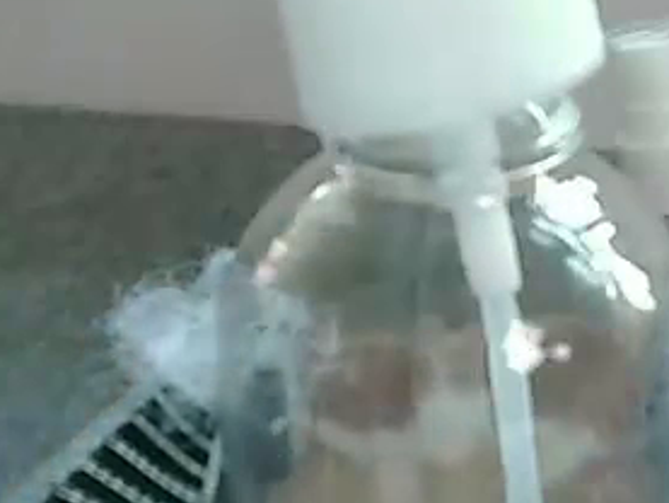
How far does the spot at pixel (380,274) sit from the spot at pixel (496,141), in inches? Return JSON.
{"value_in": 0.6}
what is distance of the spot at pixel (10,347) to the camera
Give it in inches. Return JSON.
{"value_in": 15.3}
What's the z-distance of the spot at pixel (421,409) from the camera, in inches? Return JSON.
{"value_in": 3.7}
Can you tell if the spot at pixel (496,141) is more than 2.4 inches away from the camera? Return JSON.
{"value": true}
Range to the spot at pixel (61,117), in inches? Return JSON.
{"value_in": 20.0}
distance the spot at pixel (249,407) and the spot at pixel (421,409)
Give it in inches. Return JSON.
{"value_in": 0.7}
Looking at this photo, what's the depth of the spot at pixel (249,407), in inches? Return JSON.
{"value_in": 4.1}
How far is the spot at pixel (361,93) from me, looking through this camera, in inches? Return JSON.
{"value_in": 3.4}
